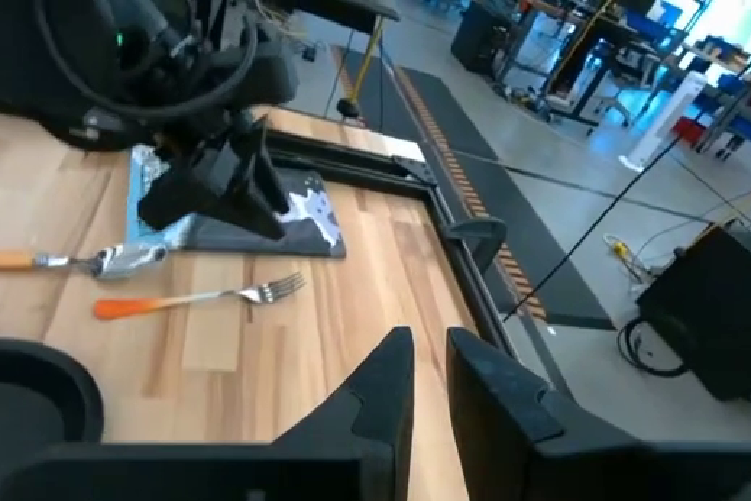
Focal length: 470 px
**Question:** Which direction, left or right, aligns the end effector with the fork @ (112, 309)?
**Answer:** left

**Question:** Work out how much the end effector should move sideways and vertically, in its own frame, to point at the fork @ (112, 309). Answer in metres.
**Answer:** left: 0.232 metres and down: 0.109 metres

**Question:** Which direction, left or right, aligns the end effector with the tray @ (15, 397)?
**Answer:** left

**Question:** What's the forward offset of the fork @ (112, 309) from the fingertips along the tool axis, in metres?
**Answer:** about 0.238 metres

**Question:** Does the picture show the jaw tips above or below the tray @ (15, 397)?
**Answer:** above

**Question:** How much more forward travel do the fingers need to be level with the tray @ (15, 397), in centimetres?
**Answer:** about 15.2 centimetres

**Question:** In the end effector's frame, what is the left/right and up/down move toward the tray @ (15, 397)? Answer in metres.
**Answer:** left: 0.251 metres and down: 0.129 metres

